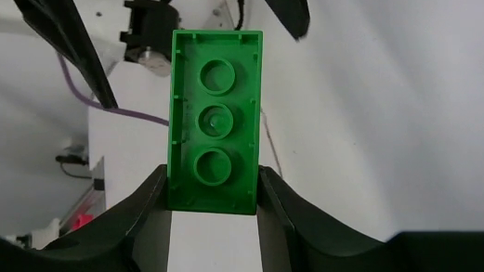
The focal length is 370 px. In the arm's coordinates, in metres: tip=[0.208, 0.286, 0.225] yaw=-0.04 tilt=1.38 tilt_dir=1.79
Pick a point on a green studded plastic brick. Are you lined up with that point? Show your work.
Green studded plastic brick: pixel (217, 64)
Spot straight below the gripper: (452, 217)
Gap right in the picture ≈ 0.027 m (measured in the arm's xy plane; from this camera angle, the point appears left of the landing spot)
Gap up in the picture ≈ 0.032 m
Picture right, in the arm's axes = (cos(yaw), sin(yaw)) = (cos(-0.04), sin(-0.04)) = (0.999, -0.040)
Picture up, in the arm's axes = (-sin(yaw), cos(yaw)) = (0.040, 0.999)
Move = gap right × picture right + gap up × picture up = 0.027 × (0.999, -0.040) + 0.032 × (0.040, 0.999) = (0.028, 0.031) m
Goal = tip + move = (0.208, 0.286) + (0.028, 0.031) = (0.236, 0.317) m
Distance to move = √(0.028² + 0.031²) = 0.042 m
Lined up (within 0.02 m)? 0.042 ≥ 0.02, so no
